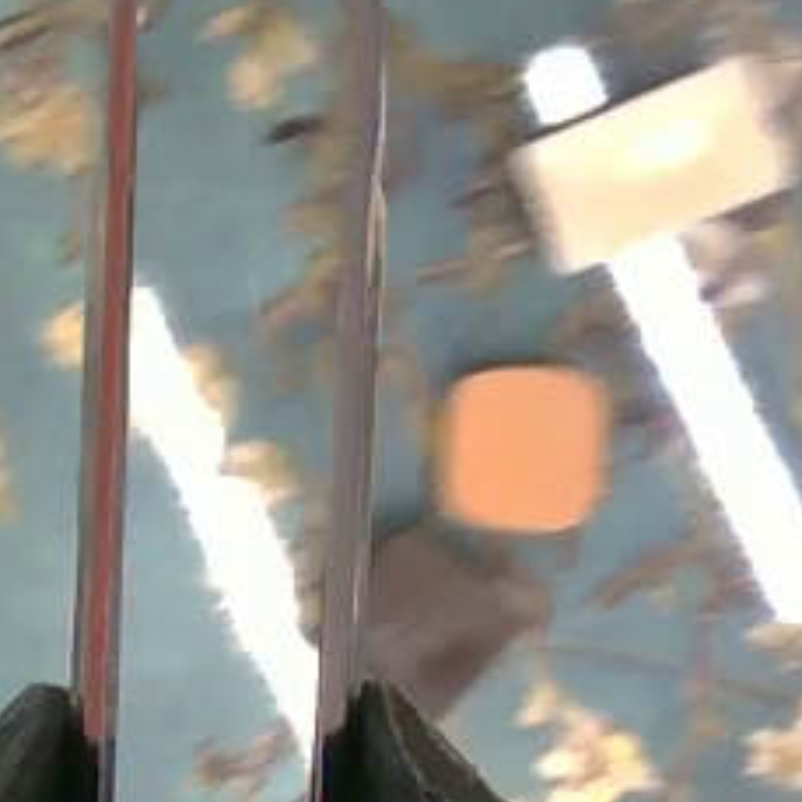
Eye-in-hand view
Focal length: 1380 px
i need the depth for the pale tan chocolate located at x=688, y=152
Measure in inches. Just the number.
8.1
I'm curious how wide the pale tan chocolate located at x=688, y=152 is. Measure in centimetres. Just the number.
2.1
